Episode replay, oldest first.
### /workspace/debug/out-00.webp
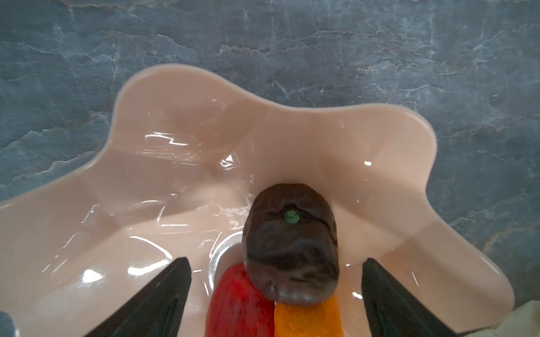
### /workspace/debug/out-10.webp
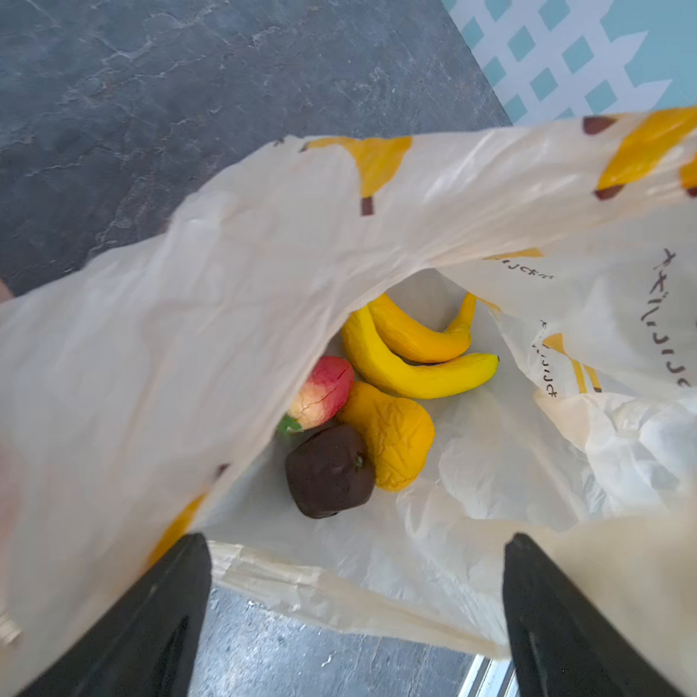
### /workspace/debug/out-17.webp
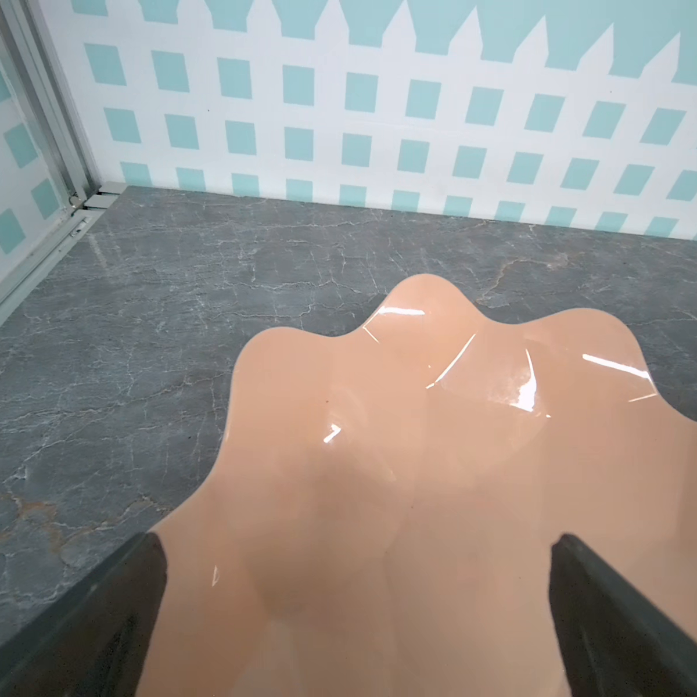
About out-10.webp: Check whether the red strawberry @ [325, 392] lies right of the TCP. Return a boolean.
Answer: False
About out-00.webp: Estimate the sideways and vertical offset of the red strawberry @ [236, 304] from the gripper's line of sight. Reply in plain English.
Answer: The move is 2.0 cm left and 3.0 cm down.
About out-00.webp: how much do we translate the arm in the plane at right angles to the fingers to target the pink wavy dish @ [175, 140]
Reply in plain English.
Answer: Translate 4.5 cm left and 5.7 cm up.
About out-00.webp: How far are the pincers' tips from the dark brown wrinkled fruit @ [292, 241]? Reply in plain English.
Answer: The gap is 2.0 cm.
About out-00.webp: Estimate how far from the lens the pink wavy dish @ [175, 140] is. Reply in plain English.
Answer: About 8.8 cm from the camera.
